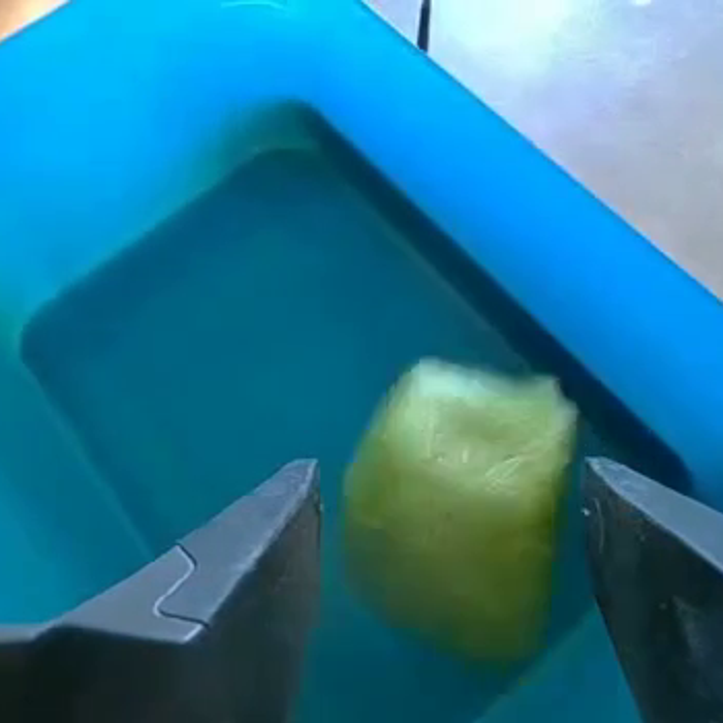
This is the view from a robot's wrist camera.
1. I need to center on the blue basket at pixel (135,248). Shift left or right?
Left, that's it.
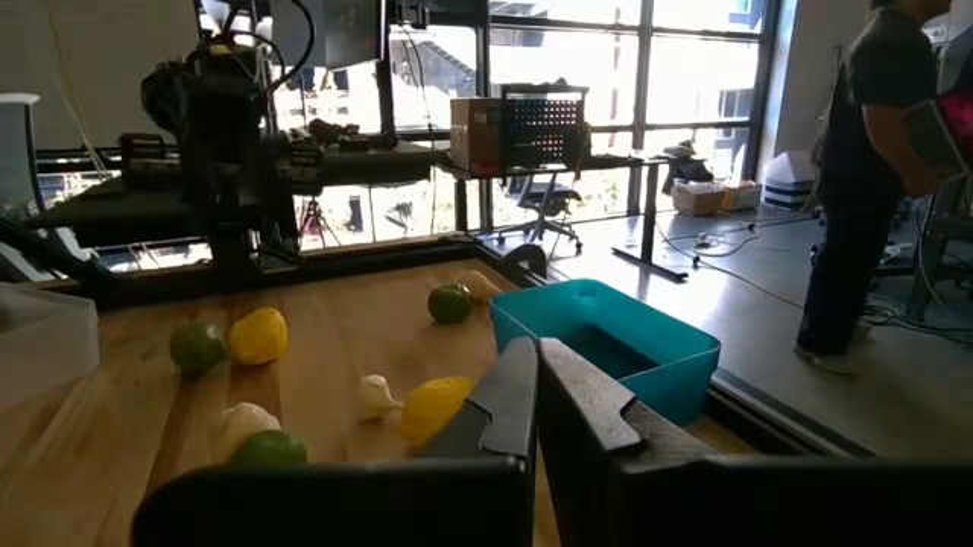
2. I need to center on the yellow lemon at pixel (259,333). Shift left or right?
Left, that's it.
